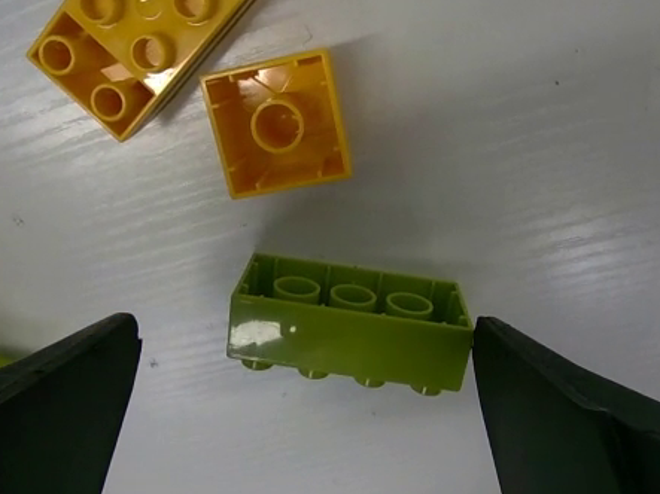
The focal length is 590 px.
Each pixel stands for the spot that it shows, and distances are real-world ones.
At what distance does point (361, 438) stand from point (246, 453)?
4.1 centimetres

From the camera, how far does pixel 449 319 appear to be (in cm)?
16.2

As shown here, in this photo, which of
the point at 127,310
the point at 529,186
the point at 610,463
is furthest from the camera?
the point at 127,310

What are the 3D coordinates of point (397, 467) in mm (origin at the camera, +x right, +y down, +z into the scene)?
(23, 77, 201)

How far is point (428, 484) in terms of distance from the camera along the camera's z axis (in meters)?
0.20

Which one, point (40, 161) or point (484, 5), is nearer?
point (484, 5)

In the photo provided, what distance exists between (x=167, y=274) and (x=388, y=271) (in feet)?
0.23

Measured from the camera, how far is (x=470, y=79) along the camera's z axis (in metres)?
0.16

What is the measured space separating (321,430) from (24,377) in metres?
0.12

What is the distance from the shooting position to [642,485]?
0.07 meters

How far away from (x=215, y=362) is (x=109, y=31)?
0.343ft

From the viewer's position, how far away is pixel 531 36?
0.15m

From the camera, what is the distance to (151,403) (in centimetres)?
19.9

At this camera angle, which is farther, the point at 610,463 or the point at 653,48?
the point at 653,48

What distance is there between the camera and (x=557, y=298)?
17.6 cm

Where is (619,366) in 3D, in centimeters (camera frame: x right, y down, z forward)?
(9.1, 3.8, 18.3)

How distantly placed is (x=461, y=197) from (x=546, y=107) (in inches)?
1.29

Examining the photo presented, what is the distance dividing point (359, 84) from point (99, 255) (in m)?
0.10

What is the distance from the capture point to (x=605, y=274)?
0.17 metres

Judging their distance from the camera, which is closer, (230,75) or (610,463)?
(610,463)

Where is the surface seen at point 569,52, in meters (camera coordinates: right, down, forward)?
(0.063, -0.051, 0.153)

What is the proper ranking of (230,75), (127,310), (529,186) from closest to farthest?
(230,75), (529,186), (127,310)

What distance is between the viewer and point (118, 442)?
8.08 inches
